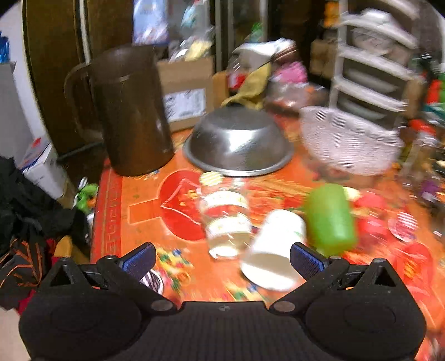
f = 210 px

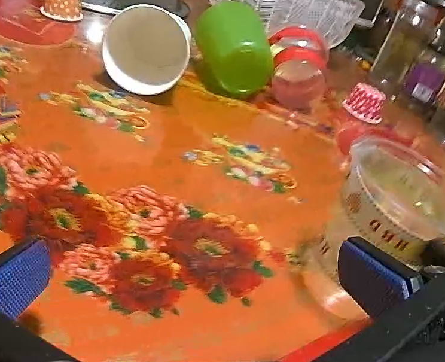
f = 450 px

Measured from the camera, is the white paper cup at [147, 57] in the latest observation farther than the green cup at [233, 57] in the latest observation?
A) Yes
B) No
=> B
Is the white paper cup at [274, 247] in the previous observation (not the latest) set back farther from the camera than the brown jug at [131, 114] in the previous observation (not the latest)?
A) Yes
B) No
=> B
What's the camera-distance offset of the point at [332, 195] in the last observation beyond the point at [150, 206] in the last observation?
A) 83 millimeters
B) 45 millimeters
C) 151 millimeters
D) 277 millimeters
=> A
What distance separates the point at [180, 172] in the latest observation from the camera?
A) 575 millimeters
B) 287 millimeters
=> B
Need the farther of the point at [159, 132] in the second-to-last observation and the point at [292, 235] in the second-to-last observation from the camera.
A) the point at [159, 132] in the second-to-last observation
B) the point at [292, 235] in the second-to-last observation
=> A
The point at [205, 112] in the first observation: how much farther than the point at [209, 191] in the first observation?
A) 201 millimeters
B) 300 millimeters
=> A
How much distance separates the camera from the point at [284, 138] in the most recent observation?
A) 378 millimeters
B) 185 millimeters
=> A
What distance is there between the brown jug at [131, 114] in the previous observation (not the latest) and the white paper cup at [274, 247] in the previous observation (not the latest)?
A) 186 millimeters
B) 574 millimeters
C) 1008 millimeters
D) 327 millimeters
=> D
